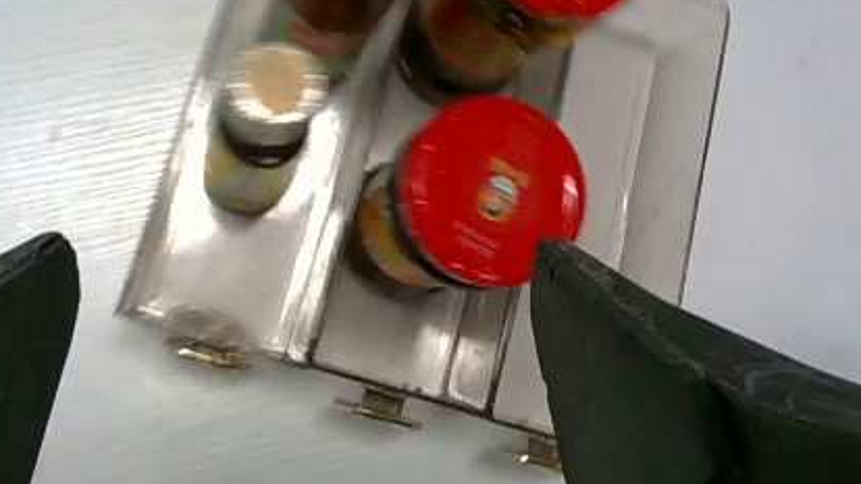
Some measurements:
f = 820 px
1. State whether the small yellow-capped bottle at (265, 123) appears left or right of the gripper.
Left
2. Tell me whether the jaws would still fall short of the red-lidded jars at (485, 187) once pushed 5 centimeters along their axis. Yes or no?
Yes
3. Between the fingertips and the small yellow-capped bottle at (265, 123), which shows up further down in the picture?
The fingertips
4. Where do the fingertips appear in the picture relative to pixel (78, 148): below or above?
Below
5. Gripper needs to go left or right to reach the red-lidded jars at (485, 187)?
Right
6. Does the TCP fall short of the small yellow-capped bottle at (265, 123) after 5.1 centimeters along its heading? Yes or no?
Yes
